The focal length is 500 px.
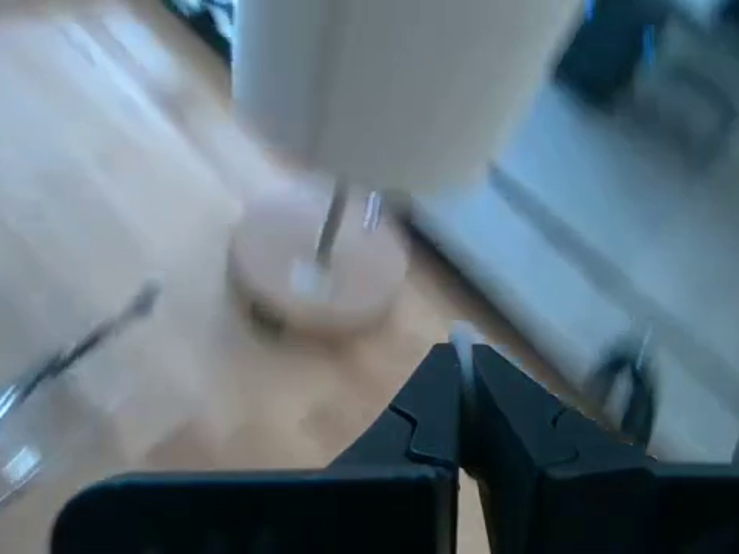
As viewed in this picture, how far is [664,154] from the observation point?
7.699ft

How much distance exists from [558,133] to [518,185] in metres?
0.492

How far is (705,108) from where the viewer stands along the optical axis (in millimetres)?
2625

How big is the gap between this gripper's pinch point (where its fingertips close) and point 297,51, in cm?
14.9

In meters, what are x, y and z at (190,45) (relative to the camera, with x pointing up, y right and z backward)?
(0.235, -0.180, -0.523)

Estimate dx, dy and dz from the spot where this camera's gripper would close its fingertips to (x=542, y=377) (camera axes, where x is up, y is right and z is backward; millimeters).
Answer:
(-67, 126, -302)

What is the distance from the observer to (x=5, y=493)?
0.280 m

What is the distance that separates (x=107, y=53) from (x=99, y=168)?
14.6 centimetres

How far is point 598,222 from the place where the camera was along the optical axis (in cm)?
190.0

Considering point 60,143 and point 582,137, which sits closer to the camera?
point 60,143

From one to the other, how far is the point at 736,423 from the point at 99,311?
190.6 centimetres

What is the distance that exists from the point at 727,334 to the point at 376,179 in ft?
6.788

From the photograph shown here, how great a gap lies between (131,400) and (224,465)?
0.229 feet

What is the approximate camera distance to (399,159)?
232 mm

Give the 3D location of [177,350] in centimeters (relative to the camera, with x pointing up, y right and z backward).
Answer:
(-4.9, -12.7, -34.6)

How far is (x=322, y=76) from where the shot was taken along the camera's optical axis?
7.91 inches

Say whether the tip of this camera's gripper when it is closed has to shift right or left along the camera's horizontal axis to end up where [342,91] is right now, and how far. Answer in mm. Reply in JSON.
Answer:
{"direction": "left", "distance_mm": 32}

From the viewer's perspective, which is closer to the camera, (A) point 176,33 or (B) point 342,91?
(B) point 342,91

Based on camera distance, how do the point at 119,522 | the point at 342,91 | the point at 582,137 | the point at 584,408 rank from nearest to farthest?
the point at 119,522 → the point at 342,91 → the point at 584,408 → the point at 582,137

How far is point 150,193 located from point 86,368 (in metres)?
0.150

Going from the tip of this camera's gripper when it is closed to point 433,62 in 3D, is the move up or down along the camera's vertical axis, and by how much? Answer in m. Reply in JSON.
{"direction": "up", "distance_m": 0.103}

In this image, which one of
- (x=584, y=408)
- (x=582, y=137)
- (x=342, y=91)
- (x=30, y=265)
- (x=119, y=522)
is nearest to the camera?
(x=119, y=522)

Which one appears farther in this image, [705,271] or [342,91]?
[705,271]

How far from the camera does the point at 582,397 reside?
40.9cm

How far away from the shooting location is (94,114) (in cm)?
44.0

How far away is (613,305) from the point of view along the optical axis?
1.673m

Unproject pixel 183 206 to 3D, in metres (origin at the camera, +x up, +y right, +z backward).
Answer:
(0.056, -0.146, -0.412)
